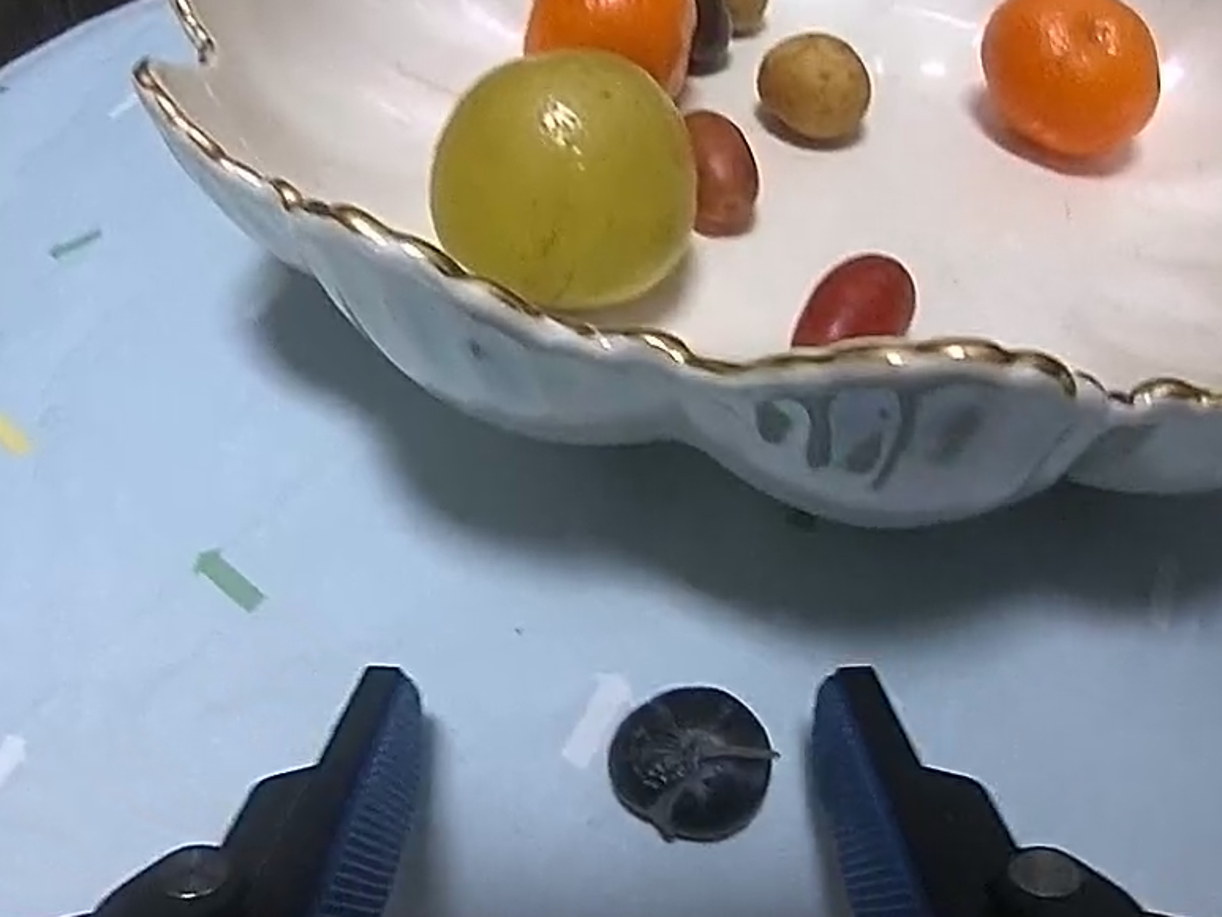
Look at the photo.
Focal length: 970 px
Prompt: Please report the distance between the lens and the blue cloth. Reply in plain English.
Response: The blue cloth sits 151 mm from the camera.

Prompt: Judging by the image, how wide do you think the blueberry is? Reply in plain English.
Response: Edge to edge, the blueberry spans 23 mm.

